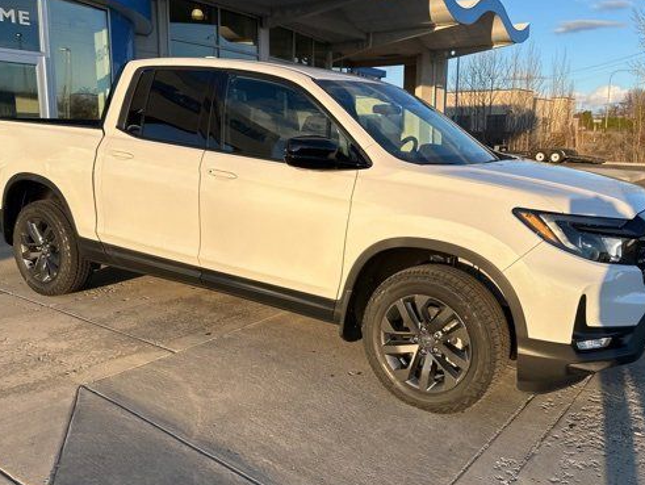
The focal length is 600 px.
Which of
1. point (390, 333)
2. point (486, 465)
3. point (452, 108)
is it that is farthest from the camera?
point (452, 108)

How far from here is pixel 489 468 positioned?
2849mm

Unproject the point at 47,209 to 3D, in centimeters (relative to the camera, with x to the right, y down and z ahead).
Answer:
(-227, -27, 510)

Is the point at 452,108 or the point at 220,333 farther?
the point at 452,108

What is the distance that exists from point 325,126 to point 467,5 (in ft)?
50.3

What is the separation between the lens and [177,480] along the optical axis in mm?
2680

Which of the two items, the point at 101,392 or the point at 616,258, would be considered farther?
the point at 101,392

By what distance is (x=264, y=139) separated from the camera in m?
3.92

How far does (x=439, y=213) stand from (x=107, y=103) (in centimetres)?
295

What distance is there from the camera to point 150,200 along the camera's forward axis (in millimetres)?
4364

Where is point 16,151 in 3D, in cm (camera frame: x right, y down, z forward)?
(-260, -77, 524)

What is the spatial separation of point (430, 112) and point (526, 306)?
2116 millimetres

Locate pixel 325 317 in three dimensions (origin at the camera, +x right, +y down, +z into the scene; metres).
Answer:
(0.02, 0.46, 3.70)

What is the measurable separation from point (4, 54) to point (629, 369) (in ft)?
35.1

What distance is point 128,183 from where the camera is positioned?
4.47m

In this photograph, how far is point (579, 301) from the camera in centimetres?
287

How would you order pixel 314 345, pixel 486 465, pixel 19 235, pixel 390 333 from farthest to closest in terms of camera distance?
pixel 19 235, pixel 314 345, pixel 390 333, pixel 486 465

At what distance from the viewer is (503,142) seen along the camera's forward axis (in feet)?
117

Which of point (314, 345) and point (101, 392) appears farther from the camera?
point (314, 345)

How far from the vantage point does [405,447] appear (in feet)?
9.89

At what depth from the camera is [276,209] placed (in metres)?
3.73

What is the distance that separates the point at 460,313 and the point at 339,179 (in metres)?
1.04

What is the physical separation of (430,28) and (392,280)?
1719cm
